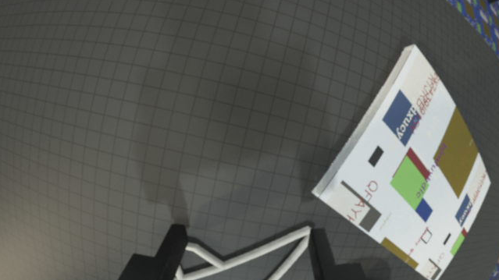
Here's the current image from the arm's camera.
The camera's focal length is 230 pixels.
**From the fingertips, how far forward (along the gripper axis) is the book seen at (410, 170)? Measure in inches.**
1.2

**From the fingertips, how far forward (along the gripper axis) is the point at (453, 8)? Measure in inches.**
4.1

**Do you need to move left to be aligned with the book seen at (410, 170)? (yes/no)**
No.

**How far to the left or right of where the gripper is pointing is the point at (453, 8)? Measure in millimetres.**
213 to the right

